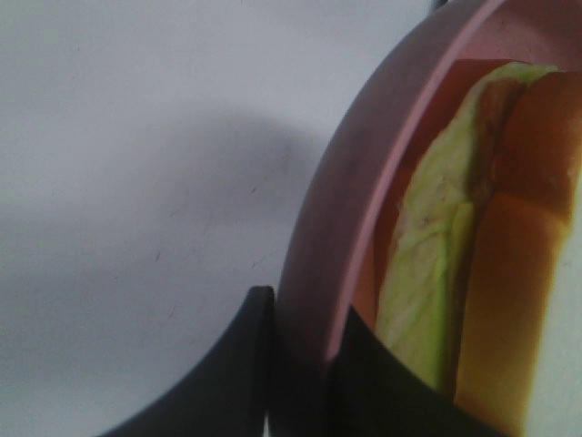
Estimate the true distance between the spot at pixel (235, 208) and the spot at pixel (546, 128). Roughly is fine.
About 9 inches.
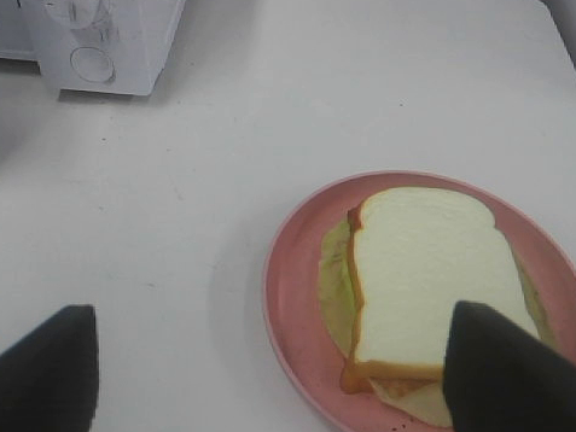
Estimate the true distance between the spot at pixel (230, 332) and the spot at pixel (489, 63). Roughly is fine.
About 15 inches.
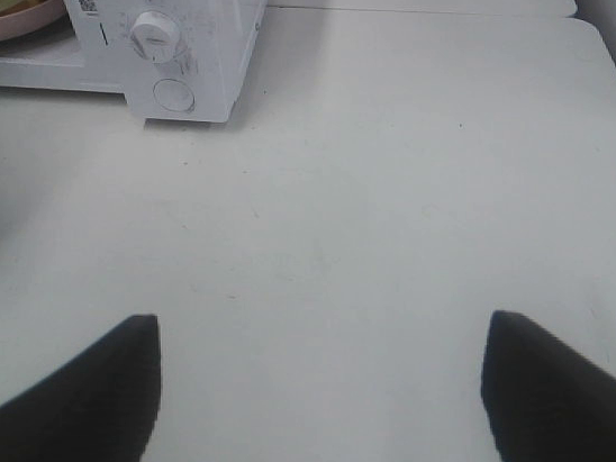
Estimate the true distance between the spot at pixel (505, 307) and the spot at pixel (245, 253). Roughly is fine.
About 8 inches.
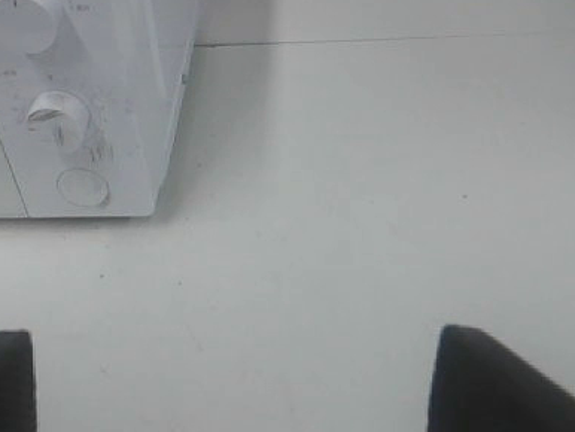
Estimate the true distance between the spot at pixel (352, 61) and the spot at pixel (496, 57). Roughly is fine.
About 5 inches.
